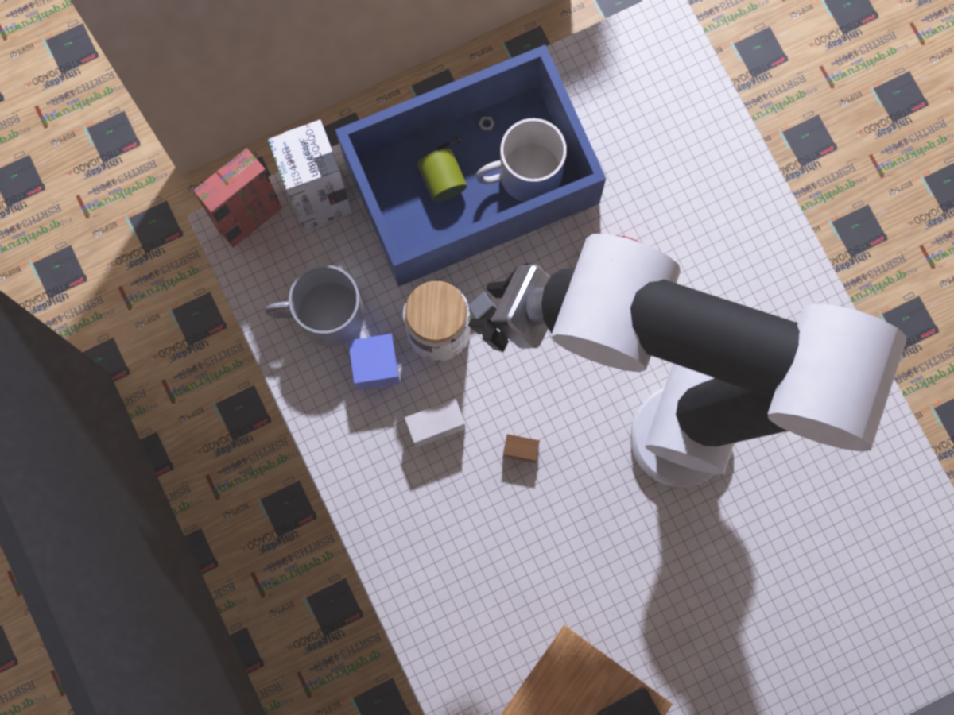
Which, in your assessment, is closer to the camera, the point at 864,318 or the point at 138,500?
the point at 864,318

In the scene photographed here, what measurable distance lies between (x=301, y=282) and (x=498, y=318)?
481 millimetres

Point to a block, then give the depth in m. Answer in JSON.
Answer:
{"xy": [482, 307], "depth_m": 1.808}

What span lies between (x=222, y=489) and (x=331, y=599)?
0.269 metres

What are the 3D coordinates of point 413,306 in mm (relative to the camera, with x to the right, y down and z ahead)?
(-82, -66, 2072)

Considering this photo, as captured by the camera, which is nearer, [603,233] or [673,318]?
[673,318]

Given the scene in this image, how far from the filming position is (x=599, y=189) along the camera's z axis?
7.069 feet

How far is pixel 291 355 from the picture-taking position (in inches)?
86.39

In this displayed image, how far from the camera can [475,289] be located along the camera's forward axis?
221.0cm

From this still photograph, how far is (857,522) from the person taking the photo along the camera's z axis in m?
2.151

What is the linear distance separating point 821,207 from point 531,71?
895mm

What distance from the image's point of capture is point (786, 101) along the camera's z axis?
2928 mm

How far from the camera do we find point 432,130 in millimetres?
2248

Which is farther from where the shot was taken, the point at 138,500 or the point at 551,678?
the point at 138,500

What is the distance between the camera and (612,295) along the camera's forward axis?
5.298ft

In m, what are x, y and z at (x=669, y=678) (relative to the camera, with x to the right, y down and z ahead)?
(0.252, 0.419, 2.115)

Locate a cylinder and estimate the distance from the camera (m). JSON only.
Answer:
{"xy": [442, 175], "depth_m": 2.184}

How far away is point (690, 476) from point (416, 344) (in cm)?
39.9

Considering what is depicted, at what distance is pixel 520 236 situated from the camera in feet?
7.290
